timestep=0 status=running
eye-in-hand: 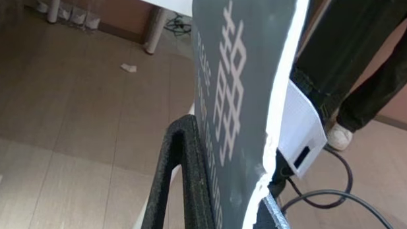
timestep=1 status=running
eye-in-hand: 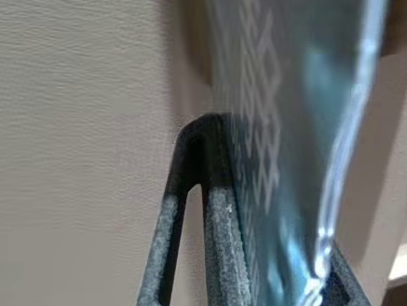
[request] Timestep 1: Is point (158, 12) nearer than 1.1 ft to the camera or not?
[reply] yes
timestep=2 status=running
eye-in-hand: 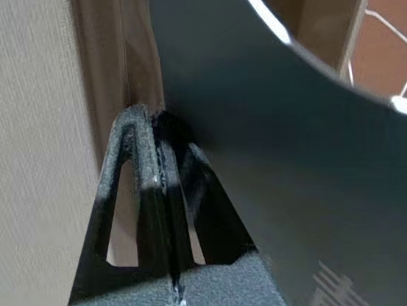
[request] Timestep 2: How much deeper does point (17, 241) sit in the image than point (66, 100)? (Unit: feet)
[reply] 0.1
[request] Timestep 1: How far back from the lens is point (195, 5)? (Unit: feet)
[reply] 0.5
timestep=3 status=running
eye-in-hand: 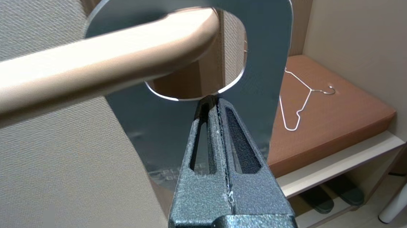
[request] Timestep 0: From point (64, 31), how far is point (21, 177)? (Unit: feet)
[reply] 2.8
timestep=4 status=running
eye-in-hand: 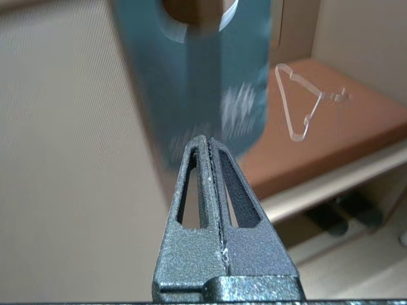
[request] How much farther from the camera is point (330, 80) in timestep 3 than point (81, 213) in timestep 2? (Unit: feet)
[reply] 2.3
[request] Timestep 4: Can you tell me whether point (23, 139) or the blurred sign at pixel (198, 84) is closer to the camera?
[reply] blurred sign at pixel (198, 84)
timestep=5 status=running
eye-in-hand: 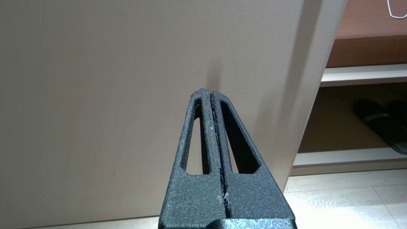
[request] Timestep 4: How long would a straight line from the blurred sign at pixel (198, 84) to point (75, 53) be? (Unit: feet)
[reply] 0.3
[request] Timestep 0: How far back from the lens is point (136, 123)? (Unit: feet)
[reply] 5.3
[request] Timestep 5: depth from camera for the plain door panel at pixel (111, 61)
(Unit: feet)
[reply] 1.5
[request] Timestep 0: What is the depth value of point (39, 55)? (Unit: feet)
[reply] 5.5
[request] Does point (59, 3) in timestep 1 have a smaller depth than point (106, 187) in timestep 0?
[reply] yes
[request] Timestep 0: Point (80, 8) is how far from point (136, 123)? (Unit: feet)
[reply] 2.3
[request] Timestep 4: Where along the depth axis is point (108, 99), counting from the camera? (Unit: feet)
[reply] 0.7
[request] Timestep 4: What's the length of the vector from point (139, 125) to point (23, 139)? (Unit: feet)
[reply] 0.3
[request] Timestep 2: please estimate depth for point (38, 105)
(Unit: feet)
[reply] 0.5
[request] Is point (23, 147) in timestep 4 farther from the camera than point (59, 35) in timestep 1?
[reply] yes
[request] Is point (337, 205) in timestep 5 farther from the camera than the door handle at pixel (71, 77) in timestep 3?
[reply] yes
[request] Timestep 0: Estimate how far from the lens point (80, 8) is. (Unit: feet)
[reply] 6.4
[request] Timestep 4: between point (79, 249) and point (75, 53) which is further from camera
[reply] point (79, 249)
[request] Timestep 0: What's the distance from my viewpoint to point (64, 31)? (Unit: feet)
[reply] 6.1
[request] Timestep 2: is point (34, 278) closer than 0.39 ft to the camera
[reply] no
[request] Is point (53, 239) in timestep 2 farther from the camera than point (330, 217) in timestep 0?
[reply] no
